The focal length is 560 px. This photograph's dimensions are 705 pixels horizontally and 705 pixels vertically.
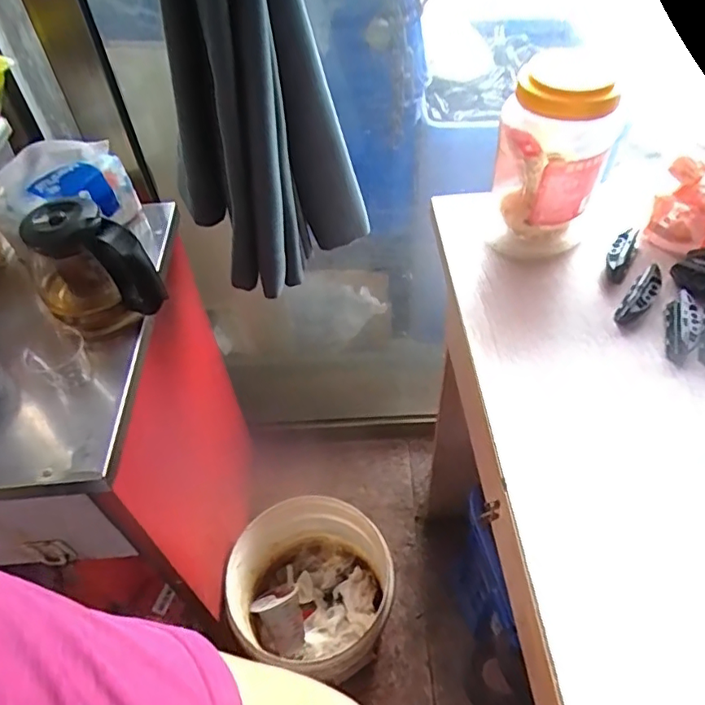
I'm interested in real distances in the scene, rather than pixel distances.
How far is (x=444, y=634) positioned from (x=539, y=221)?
838 millimetres

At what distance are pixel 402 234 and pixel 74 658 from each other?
101.7 centimetres

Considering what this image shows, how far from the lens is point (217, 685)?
263 millimetres

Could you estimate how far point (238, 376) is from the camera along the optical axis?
1.489 meters

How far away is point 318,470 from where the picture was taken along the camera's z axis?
126.5cm

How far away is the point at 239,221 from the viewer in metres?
0.602

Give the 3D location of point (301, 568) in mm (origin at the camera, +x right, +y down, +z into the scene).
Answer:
(-97, 413, 1073)

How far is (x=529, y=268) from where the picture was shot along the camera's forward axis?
0.568 m

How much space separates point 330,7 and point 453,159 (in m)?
0.453

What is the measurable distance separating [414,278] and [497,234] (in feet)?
2.120

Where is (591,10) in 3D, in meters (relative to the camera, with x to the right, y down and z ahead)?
(0.603, -0.861, 1.417)

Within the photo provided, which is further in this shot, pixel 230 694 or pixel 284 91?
pixel 284 91

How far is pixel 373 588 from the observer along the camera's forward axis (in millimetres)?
1039

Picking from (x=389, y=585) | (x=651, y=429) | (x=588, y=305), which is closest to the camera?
(x=651, y=429)

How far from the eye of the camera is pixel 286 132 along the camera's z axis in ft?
1.846

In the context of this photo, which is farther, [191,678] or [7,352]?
[7,352]

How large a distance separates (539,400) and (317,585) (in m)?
0.755

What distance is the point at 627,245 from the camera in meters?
0.549

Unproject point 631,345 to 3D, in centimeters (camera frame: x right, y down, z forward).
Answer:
(24.5, -0.6, 49.4)

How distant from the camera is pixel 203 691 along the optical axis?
0.830ft

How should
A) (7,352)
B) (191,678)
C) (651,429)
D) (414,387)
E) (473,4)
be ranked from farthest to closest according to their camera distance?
(414,387)
(473,4)
(7,352)
(651,429)
(191,678)

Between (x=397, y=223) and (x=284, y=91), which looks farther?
(x=397, y=223)

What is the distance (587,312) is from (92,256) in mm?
500
